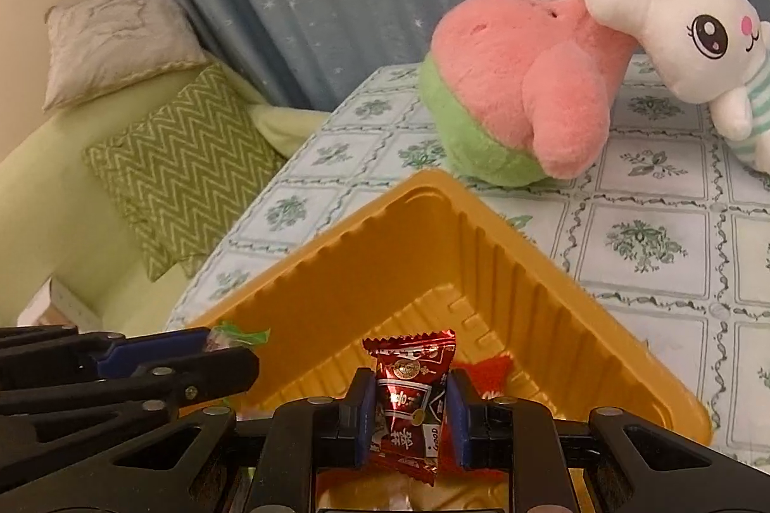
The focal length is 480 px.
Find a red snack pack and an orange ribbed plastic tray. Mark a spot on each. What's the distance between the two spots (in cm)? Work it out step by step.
Red snack pack: pixel (413, 364), depth ~ 14.3 cm
Orange ribbed plastic tray: pixel (423, 258), depth ~ 29.1 cm
Gap in the image plane ~ 3.5 cm
Depth gap = 29.1 - 14.3 = 14.8 cm
Distance = sqrt(gap in the image plane**2 + depth gap**2) = sqrt(3.5**2 + 14.8**2) = 15.2 cm
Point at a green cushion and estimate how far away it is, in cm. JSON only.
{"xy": [184, 170], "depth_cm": 97.0}
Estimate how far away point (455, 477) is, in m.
0.219
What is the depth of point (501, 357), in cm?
23.8
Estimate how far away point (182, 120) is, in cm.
96.6
